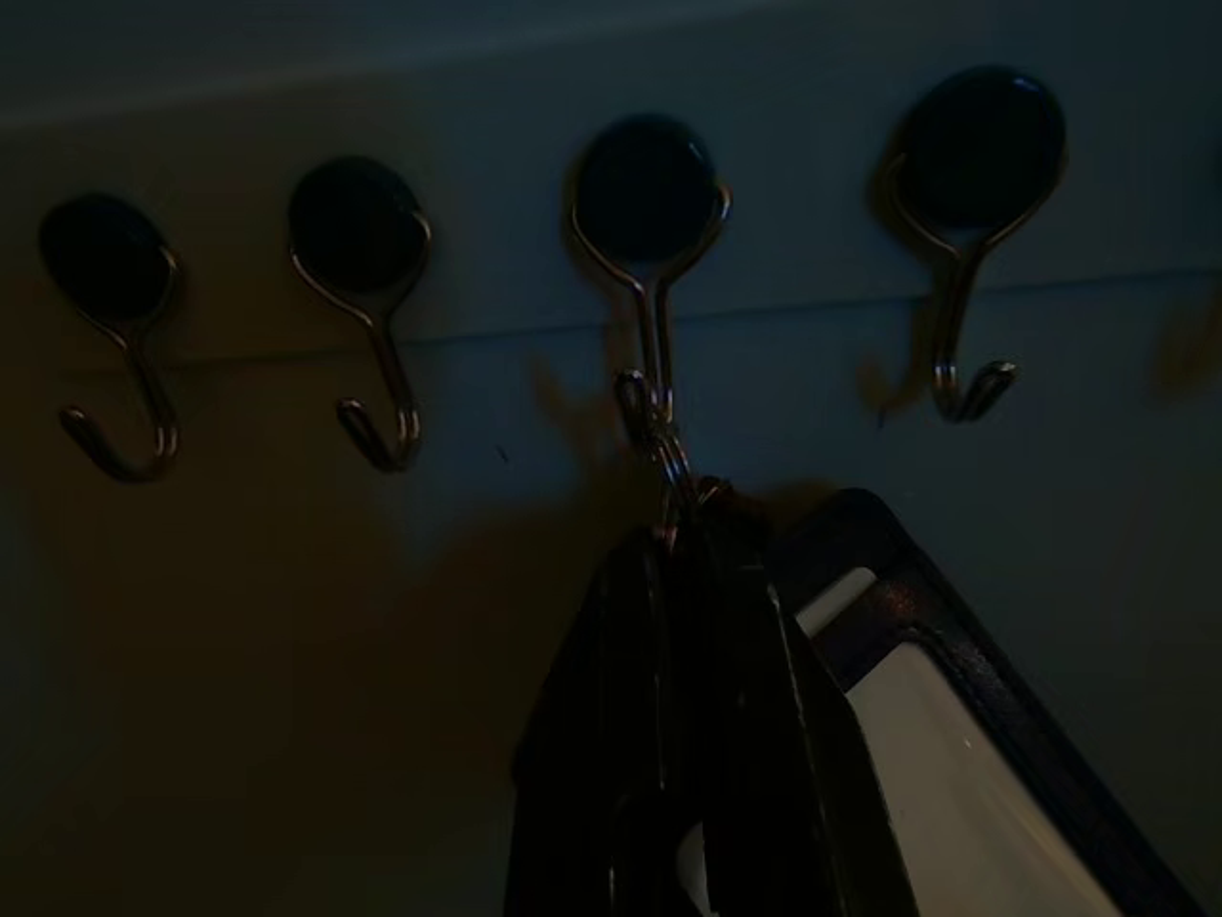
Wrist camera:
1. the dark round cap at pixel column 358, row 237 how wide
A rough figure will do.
approx. 2 centimeters
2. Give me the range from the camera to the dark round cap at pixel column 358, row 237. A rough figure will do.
approx. 10 centimeters
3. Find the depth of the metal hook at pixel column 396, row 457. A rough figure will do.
approx. 12 centimeters
